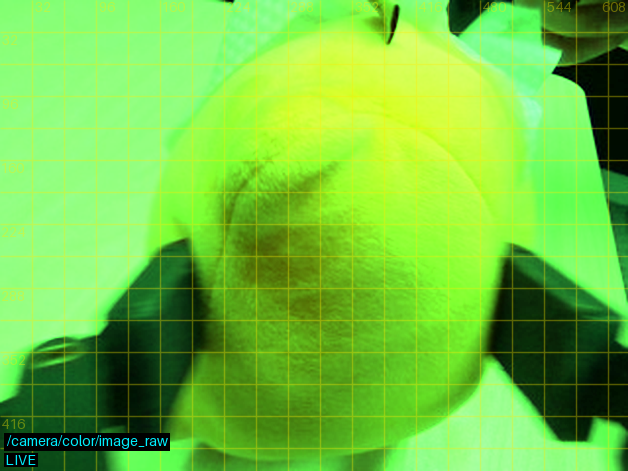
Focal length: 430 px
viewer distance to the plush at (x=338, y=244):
2.9 in
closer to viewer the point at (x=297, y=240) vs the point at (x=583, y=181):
The point at (x=297, y=240)
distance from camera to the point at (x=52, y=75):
11.9 in
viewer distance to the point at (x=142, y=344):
2.4 in
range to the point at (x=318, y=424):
3.2 in
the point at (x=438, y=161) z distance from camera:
3.0 in
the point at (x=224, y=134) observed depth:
3.2 in
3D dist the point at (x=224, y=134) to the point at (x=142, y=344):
1.6 in
